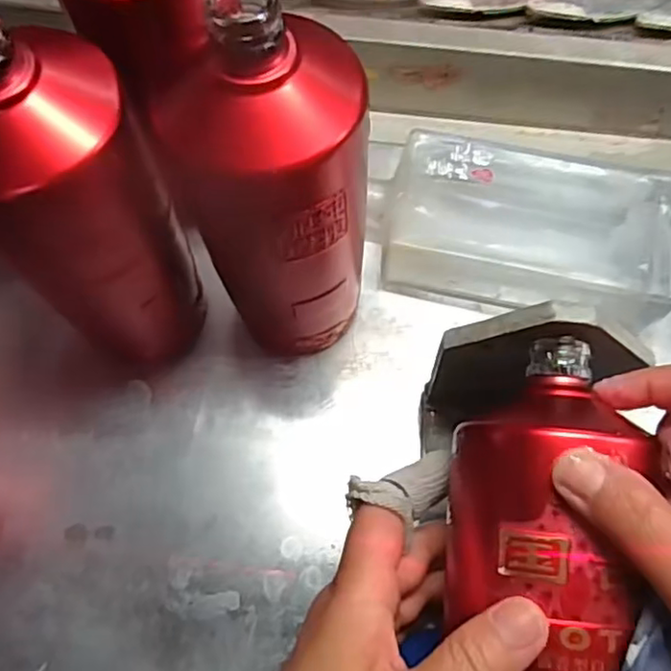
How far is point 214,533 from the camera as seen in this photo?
358 mm

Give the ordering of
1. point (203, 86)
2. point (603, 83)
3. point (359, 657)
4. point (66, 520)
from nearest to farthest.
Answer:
point (359, 657) → point (203, 86) → point (66, 520) → point (603, 83)

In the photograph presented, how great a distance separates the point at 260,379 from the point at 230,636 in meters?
0.144

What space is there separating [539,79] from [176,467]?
37.6 centimetres

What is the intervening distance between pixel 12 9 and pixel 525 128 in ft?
1.215

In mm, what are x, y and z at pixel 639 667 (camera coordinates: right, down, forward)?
(102, 112, 211)

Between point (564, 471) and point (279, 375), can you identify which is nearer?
point (564, 471)

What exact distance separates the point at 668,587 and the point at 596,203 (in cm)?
24.7

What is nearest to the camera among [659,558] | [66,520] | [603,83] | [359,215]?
[659,558]

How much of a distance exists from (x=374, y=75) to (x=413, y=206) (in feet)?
0.467

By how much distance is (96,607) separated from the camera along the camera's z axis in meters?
0.346

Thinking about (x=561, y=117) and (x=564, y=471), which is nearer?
(x=564, y=471)

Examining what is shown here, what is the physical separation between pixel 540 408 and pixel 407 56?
11.58 inches

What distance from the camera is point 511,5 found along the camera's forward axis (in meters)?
0.467

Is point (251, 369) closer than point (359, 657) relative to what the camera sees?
No

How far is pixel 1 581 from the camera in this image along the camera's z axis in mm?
353

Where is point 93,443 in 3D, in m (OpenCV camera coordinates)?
(-0.143, 0.064, 0.383)

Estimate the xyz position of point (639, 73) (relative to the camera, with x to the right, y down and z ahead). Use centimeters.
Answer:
(21.4, -18.4, 45.1)

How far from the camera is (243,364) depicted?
0.399 metres

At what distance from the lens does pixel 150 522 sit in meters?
0.362

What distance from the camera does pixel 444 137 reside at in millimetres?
407

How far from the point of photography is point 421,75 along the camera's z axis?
1.536 feet

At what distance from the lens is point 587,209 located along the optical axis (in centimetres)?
37.9
